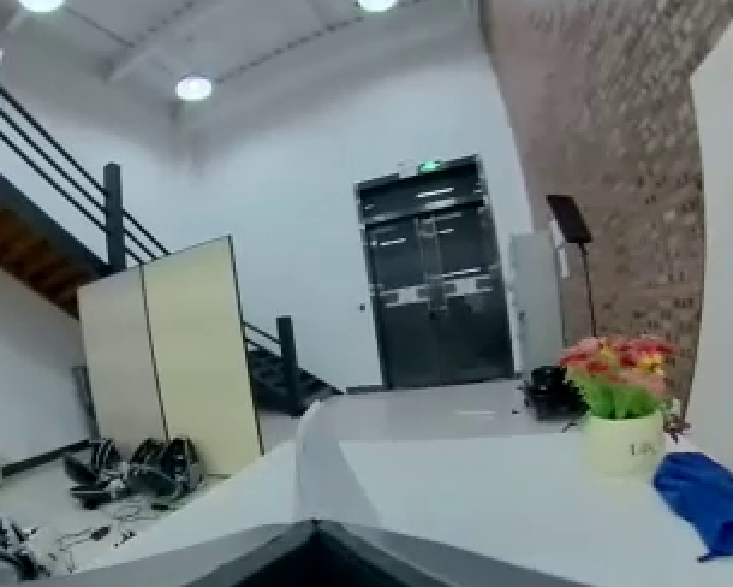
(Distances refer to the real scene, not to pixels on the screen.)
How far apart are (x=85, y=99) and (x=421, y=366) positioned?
638.8cm

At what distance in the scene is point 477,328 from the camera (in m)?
5.205

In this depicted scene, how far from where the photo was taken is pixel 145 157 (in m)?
5.134

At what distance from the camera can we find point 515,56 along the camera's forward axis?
3772mm

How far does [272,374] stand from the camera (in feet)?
15.559

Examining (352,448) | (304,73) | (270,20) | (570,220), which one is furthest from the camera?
(304,73)

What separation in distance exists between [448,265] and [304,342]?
2528 millimetres

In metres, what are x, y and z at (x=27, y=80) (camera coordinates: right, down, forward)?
(-4.164, -2.953, 3.200)

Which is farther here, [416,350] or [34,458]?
[416,350]

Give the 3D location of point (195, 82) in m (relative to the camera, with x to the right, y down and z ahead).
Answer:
(-2.432, -3.229, 4.765)

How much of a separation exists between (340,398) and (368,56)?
5.539 metres

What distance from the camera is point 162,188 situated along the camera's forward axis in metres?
5.362

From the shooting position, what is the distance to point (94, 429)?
3.620 meters

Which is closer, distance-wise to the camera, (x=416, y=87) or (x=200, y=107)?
(x=416, y=87)

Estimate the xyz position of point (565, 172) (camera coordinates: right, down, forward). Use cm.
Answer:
(181.1, -112.8, 312.0)

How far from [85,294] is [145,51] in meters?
4.164

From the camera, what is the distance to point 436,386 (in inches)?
208.50

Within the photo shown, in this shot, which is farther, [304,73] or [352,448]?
[304,73]

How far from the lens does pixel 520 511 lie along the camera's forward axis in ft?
1.250

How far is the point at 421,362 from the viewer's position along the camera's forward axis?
5.369 meters

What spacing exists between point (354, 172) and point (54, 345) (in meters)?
4.892

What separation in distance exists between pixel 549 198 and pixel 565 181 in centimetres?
86.0

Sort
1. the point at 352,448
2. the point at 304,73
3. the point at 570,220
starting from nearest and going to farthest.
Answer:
the point at 352,448 < the point at 570,220 < the point at 304,73
